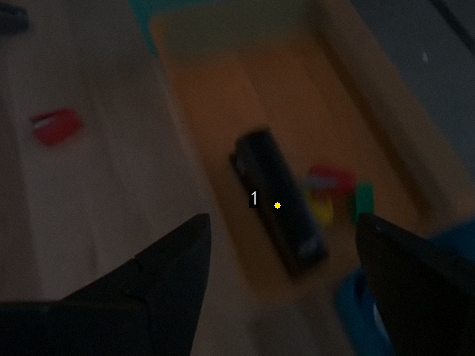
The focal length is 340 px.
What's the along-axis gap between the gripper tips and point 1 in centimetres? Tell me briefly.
About 13.1 cm, forward only.
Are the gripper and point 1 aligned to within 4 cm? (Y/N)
N
